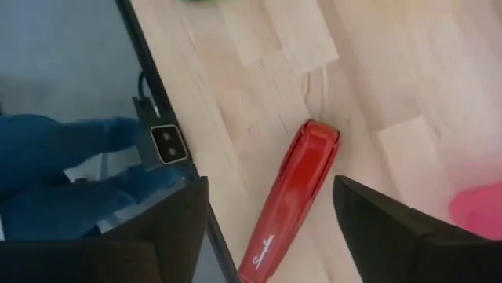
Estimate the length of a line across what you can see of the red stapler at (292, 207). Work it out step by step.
Real span ≈ 3.8 cm
Edges: (269, 195), (306, 214)
Span in pixels = √((306 − 269)² + (214 − 195)²) = 42 px
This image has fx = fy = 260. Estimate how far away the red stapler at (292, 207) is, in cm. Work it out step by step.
Depth = focal length × real span ÷ span in pixels = 260 × 3.8 ÷ 42 = 23.5 cm
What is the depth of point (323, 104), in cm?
25.5
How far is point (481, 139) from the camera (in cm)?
21.6
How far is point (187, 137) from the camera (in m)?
0.311
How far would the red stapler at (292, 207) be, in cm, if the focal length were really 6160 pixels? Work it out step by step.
Depth = focal length × real span ÷ span in pixels = 6160 × 3.8 ÷ 42 = 557.3 cm
